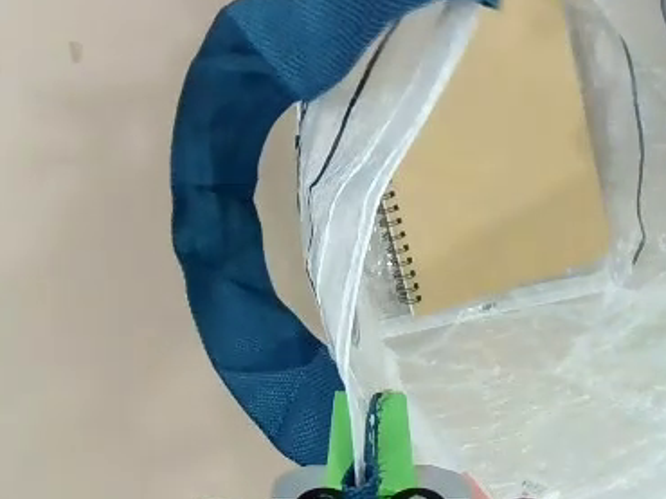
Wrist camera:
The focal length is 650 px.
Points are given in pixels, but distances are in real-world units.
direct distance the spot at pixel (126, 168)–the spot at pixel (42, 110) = 6.4 cm
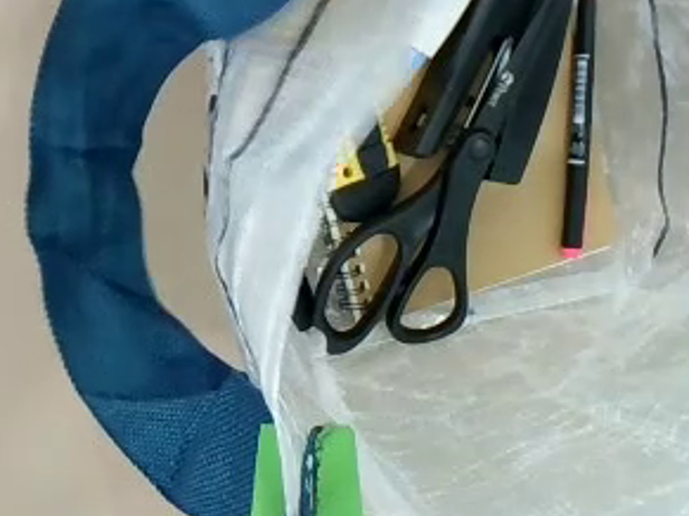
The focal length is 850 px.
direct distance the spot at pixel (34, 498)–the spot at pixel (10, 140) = 17.3 cm
